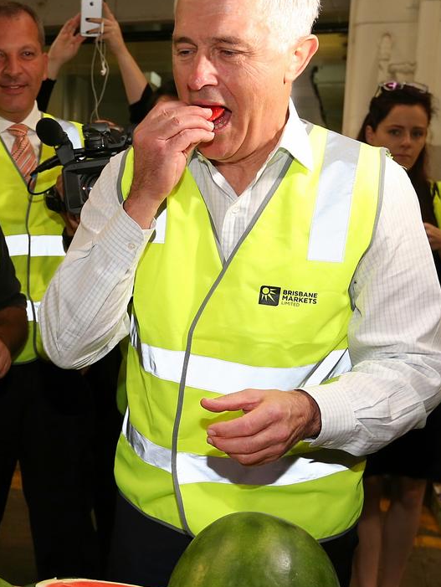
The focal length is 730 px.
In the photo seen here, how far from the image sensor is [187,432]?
1.27 meters

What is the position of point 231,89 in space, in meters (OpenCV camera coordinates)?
(0.02, -0.36, 1.28)

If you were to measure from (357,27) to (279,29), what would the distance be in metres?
4.09

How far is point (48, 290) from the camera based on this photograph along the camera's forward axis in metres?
1.34

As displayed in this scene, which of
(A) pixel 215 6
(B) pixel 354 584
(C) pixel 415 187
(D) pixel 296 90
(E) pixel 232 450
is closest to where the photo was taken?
(E) pixel 232 450

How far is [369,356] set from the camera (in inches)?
50.1

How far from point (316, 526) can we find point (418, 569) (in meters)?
2.46

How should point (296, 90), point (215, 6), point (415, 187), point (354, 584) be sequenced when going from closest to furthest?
point (215, 6) → point (415, 187) → point (354, 584) → point (296, 90)

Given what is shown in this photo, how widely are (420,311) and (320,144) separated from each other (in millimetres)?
363

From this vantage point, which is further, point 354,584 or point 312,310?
point 354,584

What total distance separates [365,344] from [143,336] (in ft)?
1.29

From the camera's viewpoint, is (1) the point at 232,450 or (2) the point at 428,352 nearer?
(1) the point at 232,450

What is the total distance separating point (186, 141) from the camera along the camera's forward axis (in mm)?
1224

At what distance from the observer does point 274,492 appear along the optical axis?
1.27m

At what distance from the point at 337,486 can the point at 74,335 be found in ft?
1.78

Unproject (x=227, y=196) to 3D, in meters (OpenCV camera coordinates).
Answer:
(0.01, -0.18, 1.38)

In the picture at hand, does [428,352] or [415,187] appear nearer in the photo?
[428,352]

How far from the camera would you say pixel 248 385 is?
1.27 meters

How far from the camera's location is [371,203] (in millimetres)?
1285

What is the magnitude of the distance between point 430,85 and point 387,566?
3.33 meters

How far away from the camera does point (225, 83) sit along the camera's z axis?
4.17ft

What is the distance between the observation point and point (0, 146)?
2527 millimetres

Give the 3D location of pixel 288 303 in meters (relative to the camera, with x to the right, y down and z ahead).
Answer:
(0.12, 0.02, 1.25)
